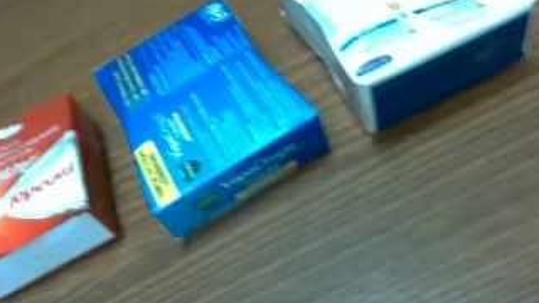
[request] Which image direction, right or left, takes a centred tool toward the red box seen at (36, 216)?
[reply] left
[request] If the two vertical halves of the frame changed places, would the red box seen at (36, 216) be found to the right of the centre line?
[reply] yes
